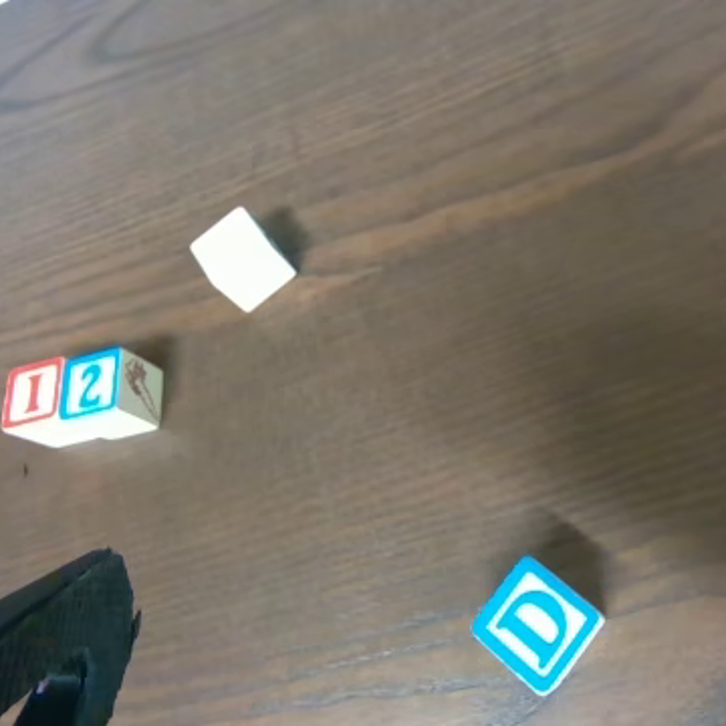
Ignore everything else; how wide is the block seen at (537, 624)? -> 0.030m
So how far away from us is the block seen at (537, 624) in this picture? -> 0.199m
